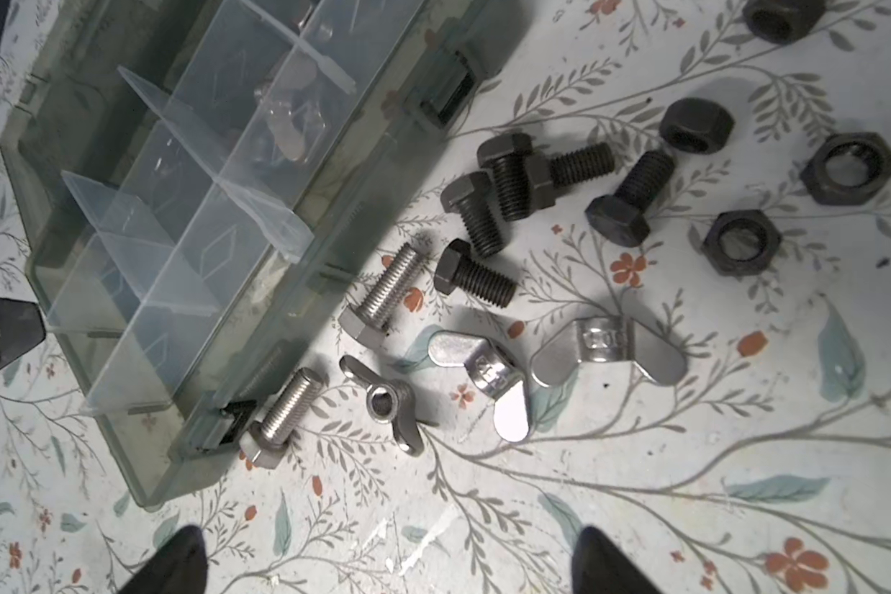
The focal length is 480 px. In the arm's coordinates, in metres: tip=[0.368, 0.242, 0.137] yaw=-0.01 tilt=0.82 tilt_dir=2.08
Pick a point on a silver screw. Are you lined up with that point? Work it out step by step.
Silver screw: pixel (306, 384)
Where the gripper would land if lowered straight down: (526, 464)
Offset right in the image ≈ -0.107 m
Offset up in the image ≈ 0.032 m
Image right, in the arm's axes = (cos(yaw), sin(yaw)) = (cos(-0.01), sin(-0.01)) = (1.000, -0.010)
Image up, in the arm's axes = (-sin(yaw), cos(yaw)) = (0.010, 1.000)
Move = offset right * image right + offset up * image up = -0.107 * (1.000, -0.010) + 0.032 * (0.010, 1.000) = (-0.107, 0.033) m
Target = tip + move = (0.368, 0.242) + (-0.107, 0.033) = (0.261, 0.275) m
Length of the move = sqrt((-0.107)^2 + 0.033^2) = 0.112 m
Lined up (within 0.02 m)? 0.112 >= 0.02, so no
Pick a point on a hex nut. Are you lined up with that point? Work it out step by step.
Hex nut: pixel (863, 145)
Where the gripper would land if lowered straight down: (526, 464)
Offset right in the image ≈ 0.120 m
Offset up in the image ≈ 0.102 m
Image right, in the arm's axes = (cos(yaw), sin(yaw)) = (cos(-0.01), sin(-0.01)) = (1.000, -0.010)
Image up, in the arm's axes = (-sin(yaw), cos(yaw)) = (0.010, 1.000)
Move = offset right * image right + offset up * image up = 0.120 * (1.000, -0.010) + 0.102 * (0.010, 1.000) = (0.121, 0.101) m
Target = tip + move = (0.368, 0.242) + (0.121, 0.101) = (0.489, 0.343) m
Length of the move = sqrt(0.121^2 + 0.101^2) = 0.158 m
Lined up (within 0.02 m)? 0.158 >= 0.02, so no
